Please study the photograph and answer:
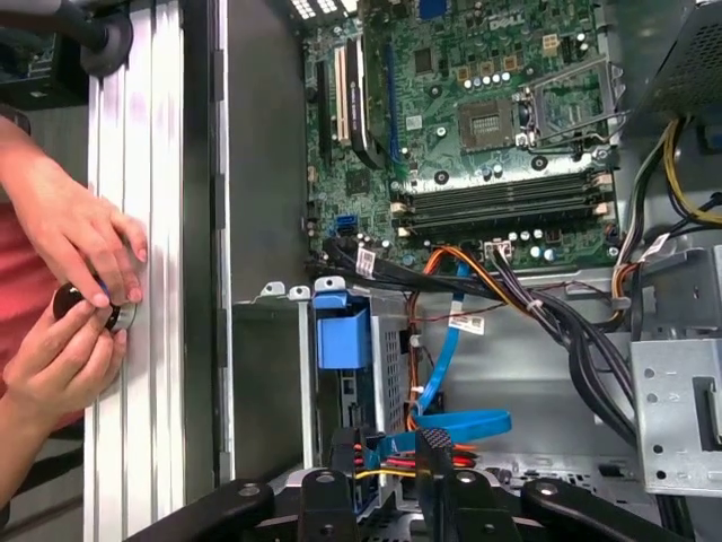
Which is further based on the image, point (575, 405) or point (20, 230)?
point (20, 230)

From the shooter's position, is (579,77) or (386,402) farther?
(579,77)

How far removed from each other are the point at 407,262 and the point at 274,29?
0.21 metres

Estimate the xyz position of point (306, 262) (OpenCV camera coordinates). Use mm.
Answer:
(-43, -11, 372)

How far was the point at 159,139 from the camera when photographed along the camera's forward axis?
49.7cm

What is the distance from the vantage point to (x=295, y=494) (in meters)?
0.11

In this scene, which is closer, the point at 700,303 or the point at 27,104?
the point at 700,303

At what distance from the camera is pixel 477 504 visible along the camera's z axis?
10.2cm

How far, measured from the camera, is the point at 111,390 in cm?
48.4

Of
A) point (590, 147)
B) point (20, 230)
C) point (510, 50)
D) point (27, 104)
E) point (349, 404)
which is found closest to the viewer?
point (349, 404)

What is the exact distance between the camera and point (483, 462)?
0.34m

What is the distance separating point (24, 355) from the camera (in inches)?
16.47

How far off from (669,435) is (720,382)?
28mm

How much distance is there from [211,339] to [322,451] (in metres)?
0.08

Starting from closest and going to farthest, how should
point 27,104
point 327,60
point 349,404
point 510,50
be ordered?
point 349,404, point 510,50, point 327,60, point 27,104

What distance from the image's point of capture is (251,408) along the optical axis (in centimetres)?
28.6

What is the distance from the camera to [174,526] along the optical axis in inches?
3.58

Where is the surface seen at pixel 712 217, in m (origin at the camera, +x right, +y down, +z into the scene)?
(0.216, -0.036, 0.270)

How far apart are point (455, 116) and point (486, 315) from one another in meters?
0.17

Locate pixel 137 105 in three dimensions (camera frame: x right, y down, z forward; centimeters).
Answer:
(-25.5, -19.7, 51.2)

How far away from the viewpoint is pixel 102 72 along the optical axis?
0.53 metres

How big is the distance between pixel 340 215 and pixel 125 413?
1.058 feet

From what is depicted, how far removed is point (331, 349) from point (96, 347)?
318 millimetres
